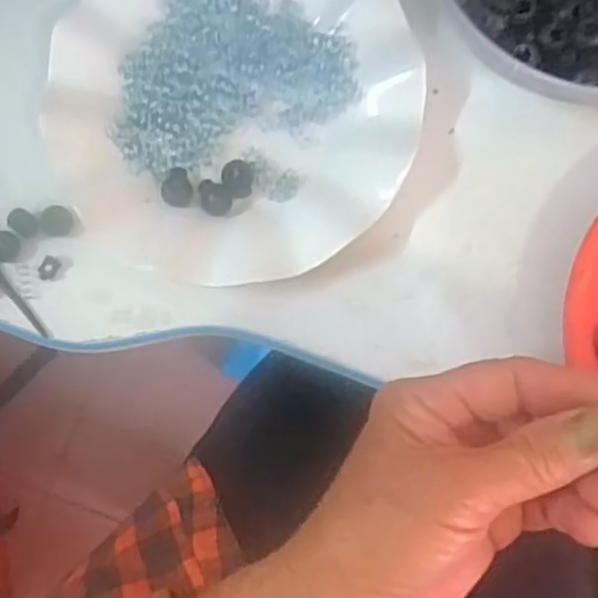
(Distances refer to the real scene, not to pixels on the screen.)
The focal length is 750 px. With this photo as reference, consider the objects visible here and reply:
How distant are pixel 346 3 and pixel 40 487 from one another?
81.5 centimetres

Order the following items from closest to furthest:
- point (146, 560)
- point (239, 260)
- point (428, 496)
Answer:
point (428, 496) < point (239, 260) < point (146, 560)

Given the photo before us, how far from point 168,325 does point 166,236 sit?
0.046m

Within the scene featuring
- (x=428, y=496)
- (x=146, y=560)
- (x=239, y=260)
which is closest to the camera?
(x=428, y=496)

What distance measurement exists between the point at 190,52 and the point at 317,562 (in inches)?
10.41

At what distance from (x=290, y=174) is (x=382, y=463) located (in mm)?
175

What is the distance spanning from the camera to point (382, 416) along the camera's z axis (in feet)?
0.910

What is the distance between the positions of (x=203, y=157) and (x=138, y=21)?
0.078 m

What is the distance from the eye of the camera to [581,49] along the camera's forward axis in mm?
374

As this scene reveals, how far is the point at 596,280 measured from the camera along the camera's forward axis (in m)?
0.360

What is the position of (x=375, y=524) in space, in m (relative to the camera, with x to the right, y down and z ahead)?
(0.026, 0.077, 0.251)

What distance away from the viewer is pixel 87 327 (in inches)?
14.97

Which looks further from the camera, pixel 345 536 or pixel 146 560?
pixel 146 560

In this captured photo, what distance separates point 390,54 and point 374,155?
0.050m

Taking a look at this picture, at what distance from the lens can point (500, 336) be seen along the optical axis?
378 millimetres

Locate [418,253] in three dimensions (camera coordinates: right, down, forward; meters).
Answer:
(0.060, -0.023, 0.386)

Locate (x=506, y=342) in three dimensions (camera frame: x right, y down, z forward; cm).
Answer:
(10.3, 2.2, 37.8)

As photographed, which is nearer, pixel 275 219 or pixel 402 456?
pixel 402 456

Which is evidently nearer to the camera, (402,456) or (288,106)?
(402,456)

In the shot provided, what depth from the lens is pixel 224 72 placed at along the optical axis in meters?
0.392

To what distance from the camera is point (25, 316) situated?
1.243 ft

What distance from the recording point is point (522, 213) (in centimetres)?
38.7

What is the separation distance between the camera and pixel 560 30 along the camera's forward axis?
1.241 ft
